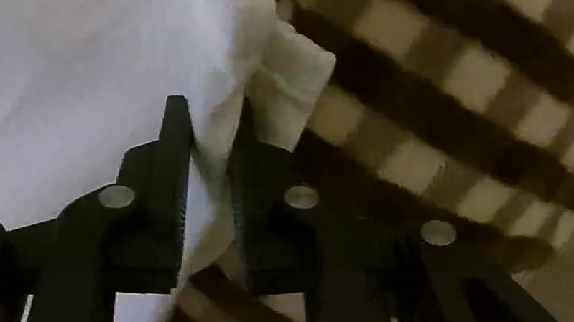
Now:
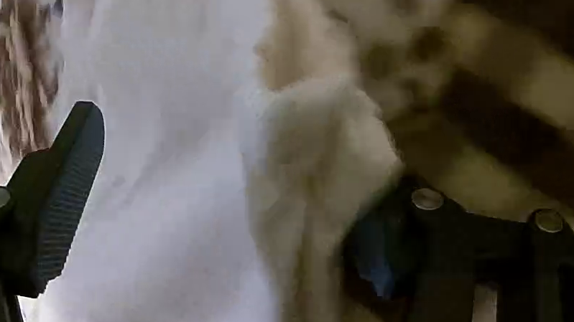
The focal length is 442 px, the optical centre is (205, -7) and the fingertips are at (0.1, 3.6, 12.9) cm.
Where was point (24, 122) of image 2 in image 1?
out of view
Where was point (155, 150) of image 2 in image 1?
[21, 94]
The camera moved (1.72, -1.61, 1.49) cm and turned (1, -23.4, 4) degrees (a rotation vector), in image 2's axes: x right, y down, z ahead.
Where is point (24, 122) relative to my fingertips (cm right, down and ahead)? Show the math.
Same point in image 1: out of view, so can't triangulate
Depth ~ 30.2 cm
Right of the camera ~ -13.6 cm
Down from the camera ~ 9.7 cm
From the fingertips = (right, down, depth) - fingertips = (-13.6, 9.7, 30.2) - (0.1, 3.6, 12.9) = (-13.7, 6.1, 17.3) cm
If I closed now, would that point be between the fingertips? no
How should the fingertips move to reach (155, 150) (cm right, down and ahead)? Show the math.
Same point in image 1: (21, 94)
Lens distortion: too large to triangulate
Depth ~ 16.0 cm
Right of the camera ~ -1.9 cm
Down from the camera ~ 6.0 cm
From the fingertips = (right, down, depth) - fingertips = (-1.9, 6.0, 16.0) - (0.1, 3.6, 12.9) = (-2.0, 2.4, 3.1) cm
If I closed now, would that point be between the fingertips? no
